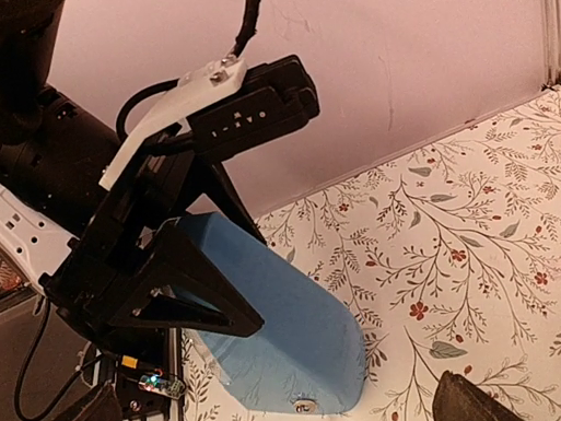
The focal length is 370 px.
Input: Find the distance between pixel (84, 247) and the camera.
A. 13.7 cm
B. 25.0 cm
C. 45.5 cm
D. 82.7 cm
Output: A
Input: Distance of pixel (489, 231) from the lens?
A. 13.0 cm
B. 21.5 cm
C. 35.6 cm
Output: C
Input: Compute the depth of pixel (411, 187) in camera coordinates.
A. 181.1 cm
B. 44.9 cm
C. 90.2 cm
Output: B
Input: Of the two, pixel (165, 384) and pixel (90, 266), which is closest to the camera?
A. pixel (165, 384)
B. pixel (90, 266)
Output: B
Input: What's the z-distance of pixel (280, 283) from the camera?
A. 133.4 cm
B. 73.7 cm
C. 22.5 cm
D. 40.8 cm
Output: C
Input: Straight-line distance, pixel (84, 247) to pixel (90, 266)?
Output: 1.1 cm
Input: Find the depth of pixel (489, 133).
A. 46.9 cm
B. 26.4 cm
C. 83.5 cm
Output: A
